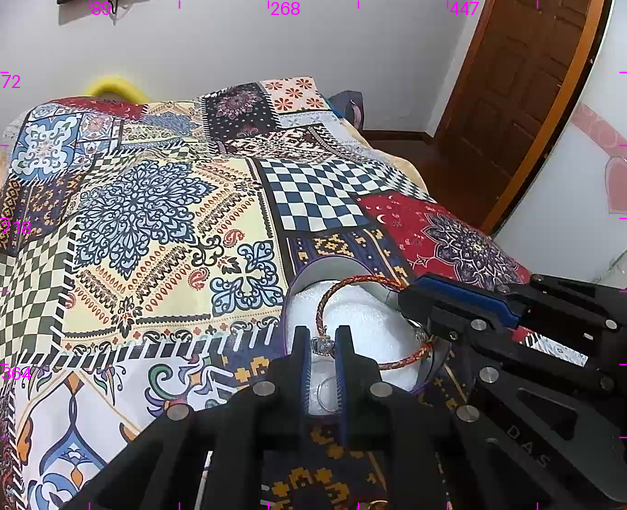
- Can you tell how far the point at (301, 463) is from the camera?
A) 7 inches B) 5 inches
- B
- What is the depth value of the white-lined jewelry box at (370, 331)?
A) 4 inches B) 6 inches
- B
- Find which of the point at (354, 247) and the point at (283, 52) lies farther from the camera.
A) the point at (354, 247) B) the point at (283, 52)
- B
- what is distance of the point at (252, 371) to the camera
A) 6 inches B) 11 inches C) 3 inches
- A
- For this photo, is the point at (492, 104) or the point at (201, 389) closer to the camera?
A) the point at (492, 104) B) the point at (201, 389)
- B
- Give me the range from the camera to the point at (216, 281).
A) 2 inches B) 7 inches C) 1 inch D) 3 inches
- B
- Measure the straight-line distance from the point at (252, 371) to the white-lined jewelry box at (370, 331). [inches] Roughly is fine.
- 3 inches.
